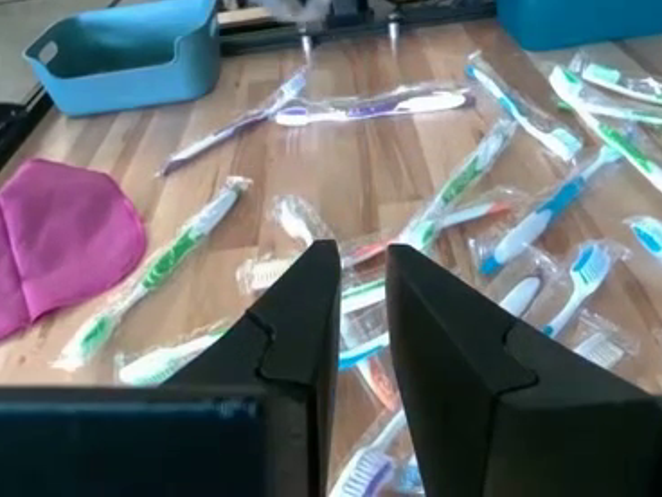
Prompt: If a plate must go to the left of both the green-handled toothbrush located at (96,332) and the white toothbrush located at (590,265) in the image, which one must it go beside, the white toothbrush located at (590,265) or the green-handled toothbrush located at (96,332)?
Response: the green-handled toothbrush

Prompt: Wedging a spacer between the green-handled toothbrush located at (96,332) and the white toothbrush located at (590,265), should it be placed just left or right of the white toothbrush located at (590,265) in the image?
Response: left

